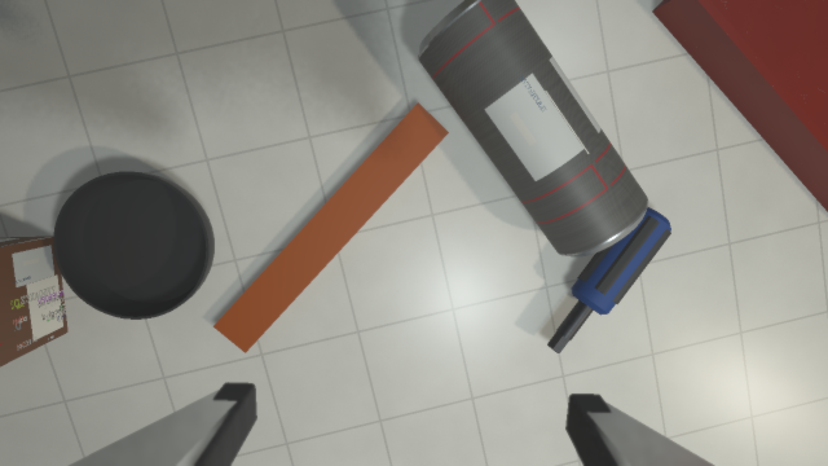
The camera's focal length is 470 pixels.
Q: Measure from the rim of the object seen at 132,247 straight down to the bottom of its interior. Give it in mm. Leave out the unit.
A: 17
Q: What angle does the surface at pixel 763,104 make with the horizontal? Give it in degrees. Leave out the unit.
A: 90
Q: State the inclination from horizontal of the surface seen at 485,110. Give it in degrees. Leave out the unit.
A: 46
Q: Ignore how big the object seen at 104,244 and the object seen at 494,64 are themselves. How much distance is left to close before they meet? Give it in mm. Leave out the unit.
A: 137
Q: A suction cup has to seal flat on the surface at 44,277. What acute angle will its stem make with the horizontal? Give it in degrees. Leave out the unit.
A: 0
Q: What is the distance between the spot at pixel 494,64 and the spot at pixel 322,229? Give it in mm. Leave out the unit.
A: 125
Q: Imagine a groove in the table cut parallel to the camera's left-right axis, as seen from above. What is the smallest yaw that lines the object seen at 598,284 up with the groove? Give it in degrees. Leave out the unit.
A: 55
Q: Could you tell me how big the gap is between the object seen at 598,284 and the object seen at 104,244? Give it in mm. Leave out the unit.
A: 193
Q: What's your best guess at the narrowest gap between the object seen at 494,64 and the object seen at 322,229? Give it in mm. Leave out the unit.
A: 12
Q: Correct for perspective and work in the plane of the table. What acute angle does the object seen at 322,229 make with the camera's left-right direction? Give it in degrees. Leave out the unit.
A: 47
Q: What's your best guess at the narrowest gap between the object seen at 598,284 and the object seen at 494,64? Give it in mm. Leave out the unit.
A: 5
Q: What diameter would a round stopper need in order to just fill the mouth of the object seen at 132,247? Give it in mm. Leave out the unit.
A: 74
